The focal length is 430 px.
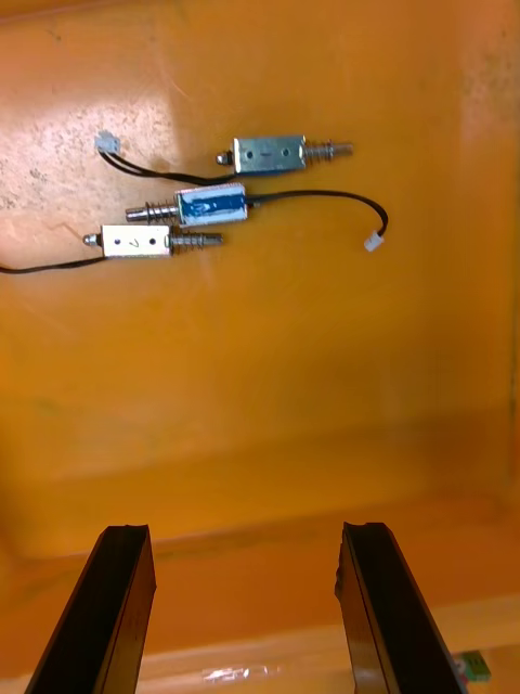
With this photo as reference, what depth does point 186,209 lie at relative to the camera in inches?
7.30

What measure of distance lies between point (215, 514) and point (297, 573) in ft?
0.186

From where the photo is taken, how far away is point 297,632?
0.639ft

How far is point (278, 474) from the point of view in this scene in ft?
0.797

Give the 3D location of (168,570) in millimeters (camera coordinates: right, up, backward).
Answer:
(-46, -132, -238)

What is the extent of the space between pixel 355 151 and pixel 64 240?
0.461 feet

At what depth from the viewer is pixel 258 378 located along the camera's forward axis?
0.224 m

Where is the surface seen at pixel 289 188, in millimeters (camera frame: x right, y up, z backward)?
(18, 68, -195)

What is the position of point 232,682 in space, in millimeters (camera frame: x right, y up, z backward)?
(-8, -166, -202)

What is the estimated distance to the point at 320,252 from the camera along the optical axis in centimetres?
20.5

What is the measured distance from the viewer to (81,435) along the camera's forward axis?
0.230 m

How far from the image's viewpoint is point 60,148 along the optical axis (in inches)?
7.33

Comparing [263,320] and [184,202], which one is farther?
[263,320]

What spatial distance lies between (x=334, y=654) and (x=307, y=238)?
0.198 m

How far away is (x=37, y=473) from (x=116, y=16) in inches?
8.93

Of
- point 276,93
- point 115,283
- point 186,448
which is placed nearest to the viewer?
point 276,93

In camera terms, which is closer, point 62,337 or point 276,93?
point 276,93

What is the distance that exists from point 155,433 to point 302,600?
0.112m

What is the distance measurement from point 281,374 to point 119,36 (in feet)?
0.551

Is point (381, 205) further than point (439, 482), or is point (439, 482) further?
point (439, 482)

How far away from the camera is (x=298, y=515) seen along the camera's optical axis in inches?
9.94

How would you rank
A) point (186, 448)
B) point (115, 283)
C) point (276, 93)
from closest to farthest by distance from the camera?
point (276, 93) → point (115, 283) → point (186, 448)

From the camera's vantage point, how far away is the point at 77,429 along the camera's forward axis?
0.229 metres
